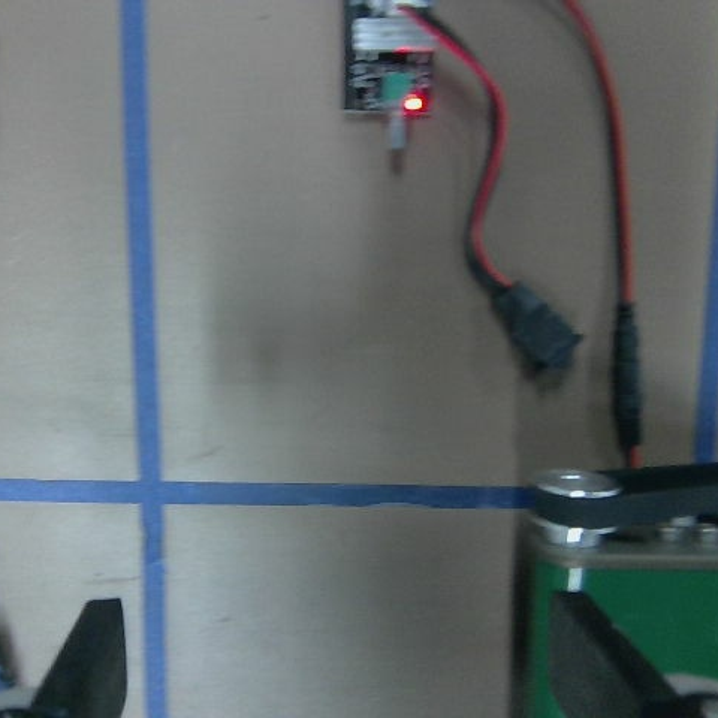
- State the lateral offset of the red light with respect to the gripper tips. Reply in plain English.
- Around 38 mm right.
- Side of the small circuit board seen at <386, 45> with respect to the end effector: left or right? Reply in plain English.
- I'm going with right.
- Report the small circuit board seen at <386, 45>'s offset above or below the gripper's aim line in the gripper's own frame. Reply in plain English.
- Move 162 mm up.
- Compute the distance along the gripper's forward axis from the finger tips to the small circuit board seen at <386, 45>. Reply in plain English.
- About 113 mm.
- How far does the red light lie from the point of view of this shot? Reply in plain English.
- 258 mm from the camera.
